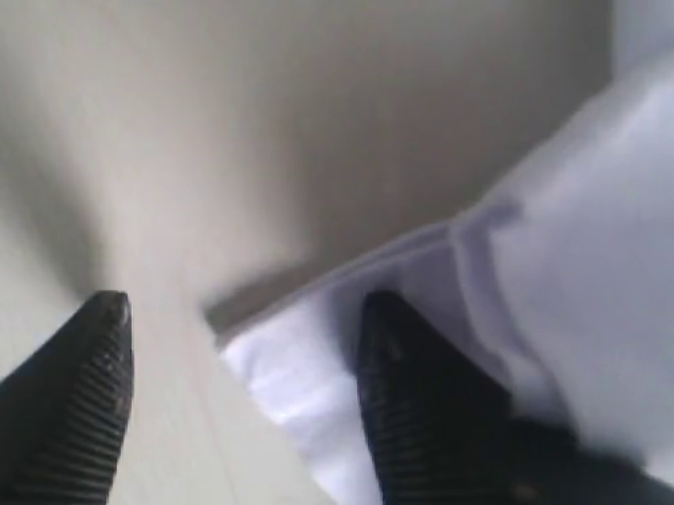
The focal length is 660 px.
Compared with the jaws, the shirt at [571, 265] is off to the right.
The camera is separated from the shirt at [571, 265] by 11 cm.
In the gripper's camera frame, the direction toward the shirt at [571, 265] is up.
